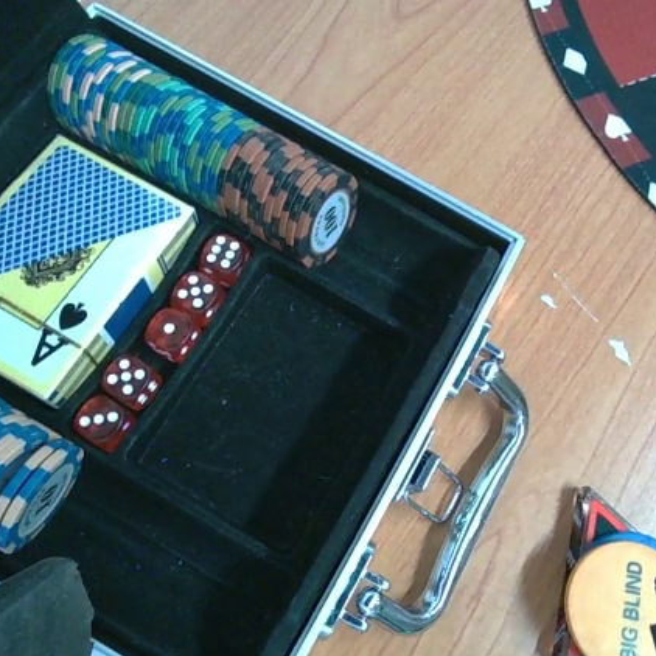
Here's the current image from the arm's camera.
To face the case handle head-on, the hand should translate 0 centimeters to the right and 8 centimeters down.
The approach depth from the fingertips to the case handle is about 8 centimeters.
